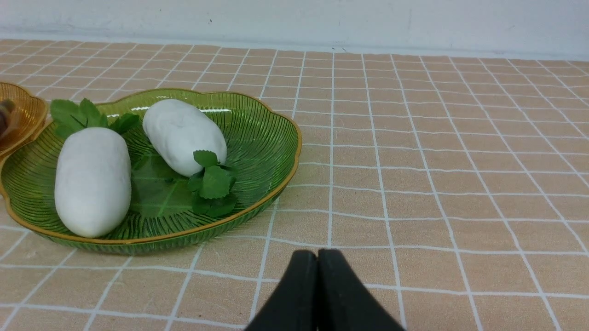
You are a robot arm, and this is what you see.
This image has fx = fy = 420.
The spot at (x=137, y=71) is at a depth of 64.5 cm.
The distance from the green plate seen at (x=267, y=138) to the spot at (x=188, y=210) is 11.8 cm.
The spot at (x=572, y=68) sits 67.4 cm from the camera.
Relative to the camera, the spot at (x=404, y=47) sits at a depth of 74.0 cm.
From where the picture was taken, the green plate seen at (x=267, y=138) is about 43.7 cm away.
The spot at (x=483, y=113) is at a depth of 53.3 cm.
